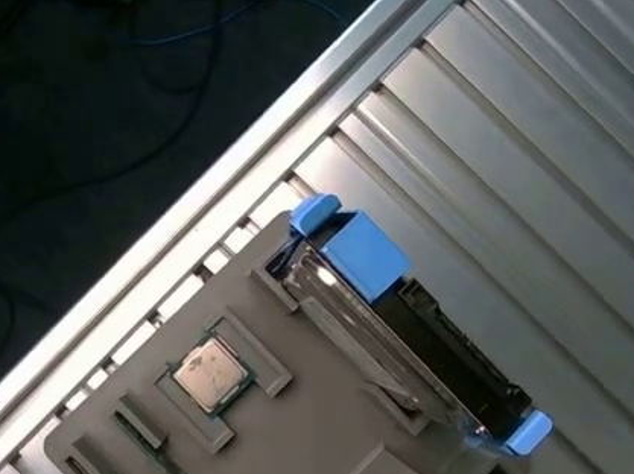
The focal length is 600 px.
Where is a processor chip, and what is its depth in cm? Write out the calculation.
Location: (210, 374)
Endpoints: (190, 351), (231, 397)
Size in the image = sqrt((231 - 190)**2 + (397 - 351)**2) = 62 px
Actual size ~ 3.5 cm
Depth = focal length * actual size / size in the image = 600 * 3.5 / 62 = 33.9 cm
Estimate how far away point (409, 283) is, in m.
0.215
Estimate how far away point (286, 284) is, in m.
0.314
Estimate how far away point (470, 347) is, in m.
0.214
